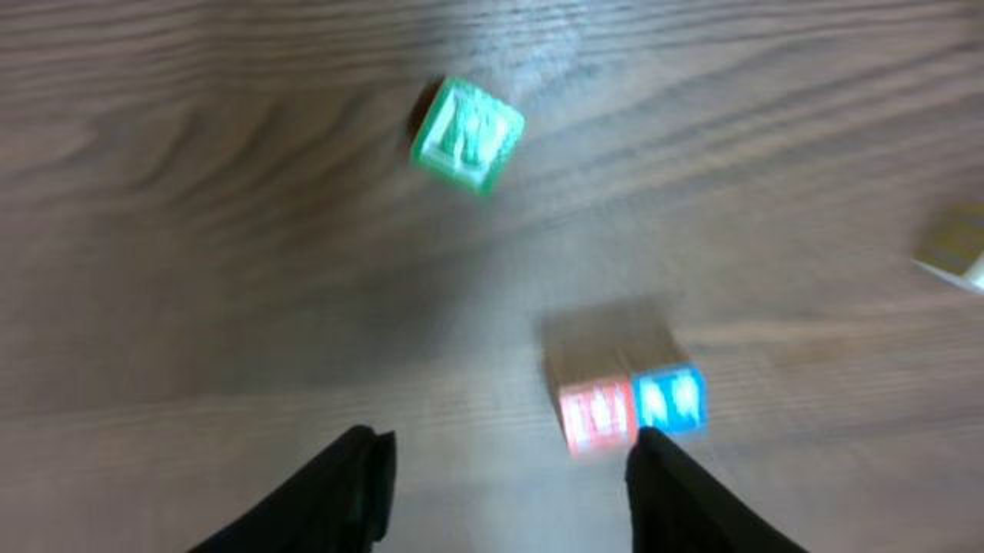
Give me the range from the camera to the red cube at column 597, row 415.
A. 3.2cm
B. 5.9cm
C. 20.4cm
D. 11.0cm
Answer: C
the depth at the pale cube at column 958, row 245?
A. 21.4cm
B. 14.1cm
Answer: A
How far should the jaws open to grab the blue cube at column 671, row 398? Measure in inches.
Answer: 1.1in
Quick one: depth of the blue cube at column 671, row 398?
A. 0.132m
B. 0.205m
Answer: B
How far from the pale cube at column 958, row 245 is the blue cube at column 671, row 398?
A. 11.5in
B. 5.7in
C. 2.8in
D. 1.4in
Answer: B
